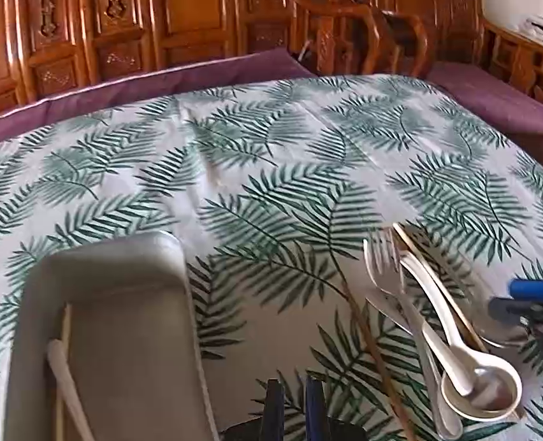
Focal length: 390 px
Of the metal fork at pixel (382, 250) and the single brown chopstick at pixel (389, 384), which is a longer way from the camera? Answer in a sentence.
The metal fork, it's more distant.
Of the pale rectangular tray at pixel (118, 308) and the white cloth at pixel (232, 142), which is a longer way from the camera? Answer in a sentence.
The white cloth, it's more distant.
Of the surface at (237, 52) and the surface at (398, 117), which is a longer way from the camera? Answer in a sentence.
The surface at (237, 52), it's more distant.
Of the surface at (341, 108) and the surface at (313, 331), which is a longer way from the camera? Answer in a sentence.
The surface at (341, 108), it's more distant.
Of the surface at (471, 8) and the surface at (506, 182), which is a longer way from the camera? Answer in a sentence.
The surface at (471, 8), it's more distant.
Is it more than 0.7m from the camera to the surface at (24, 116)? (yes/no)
yes
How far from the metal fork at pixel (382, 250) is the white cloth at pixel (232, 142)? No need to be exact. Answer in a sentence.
I get 0.25m.
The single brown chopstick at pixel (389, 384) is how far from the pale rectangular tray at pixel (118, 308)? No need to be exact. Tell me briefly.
Roughly 0.21m in a straight line.
